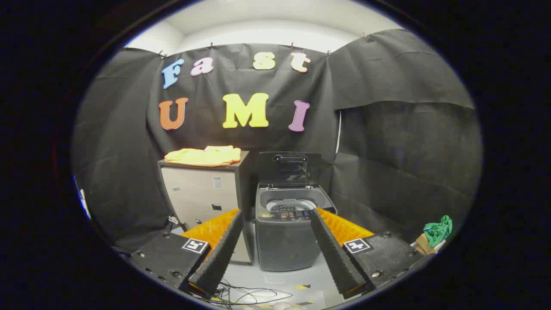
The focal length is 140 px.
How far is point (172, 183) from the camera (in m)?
0.457
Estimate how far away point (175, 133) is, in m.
0.888
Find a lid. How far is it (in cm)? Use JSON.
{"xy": [289, 168], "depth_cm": 76.4}
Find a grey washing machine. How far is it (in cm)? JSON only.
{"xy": [291, 194], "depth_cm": 75.9}
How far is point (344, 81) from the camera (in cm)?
82.2
